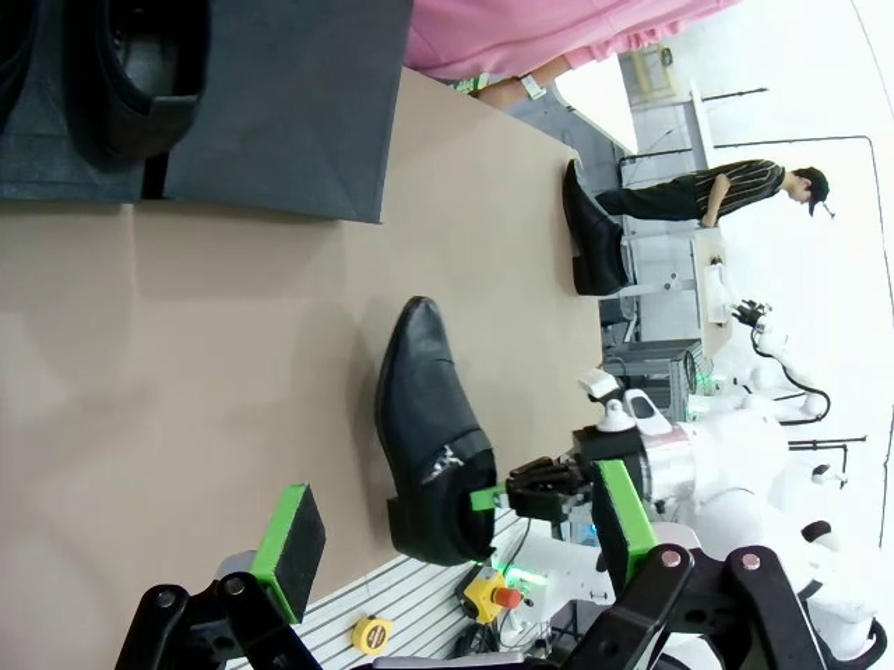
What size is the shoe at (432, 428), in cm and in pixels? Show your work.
Physical size ≈ 26.8 cm
Edges: (415, 297), (451, 564)
Size in pixels = √((451 − 415)² + (564 − 297)²) = 269 px
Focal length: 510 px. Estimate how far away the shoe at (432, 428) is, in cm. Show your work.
Depth = focal length × physical size / size in pixels = 510 × 26.8 / 269 = 50.8 cm
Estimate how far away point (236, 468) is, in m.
0.403
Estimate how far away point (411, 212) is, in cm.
59.4
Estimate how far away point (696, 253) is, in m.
2.169
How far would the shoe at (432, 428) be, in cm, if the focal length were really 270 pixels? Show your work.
Depth = focal length × physical size / size in pixels = 270 × 26.8 / 269 = 26.9 cm
